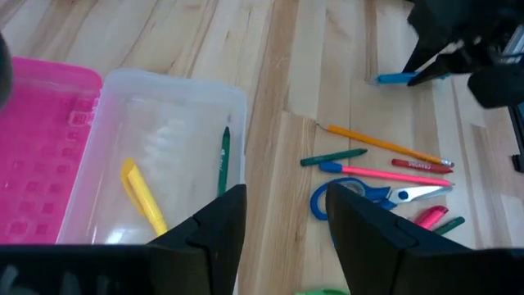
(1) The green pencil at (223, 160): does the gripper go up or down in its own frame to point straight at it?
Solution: down
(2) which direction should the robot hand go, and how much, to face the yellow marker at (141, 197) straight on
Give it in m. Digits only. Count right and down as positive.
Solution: (-0.120, +0.065)
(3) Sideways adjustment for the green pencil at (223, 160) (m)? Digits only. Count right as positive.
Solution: -0.052
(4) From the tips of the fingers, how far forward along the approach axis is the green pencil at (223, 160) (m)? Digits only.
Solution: 0.153
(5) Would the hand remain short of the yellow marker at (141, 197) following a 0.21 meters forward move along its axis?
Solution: no
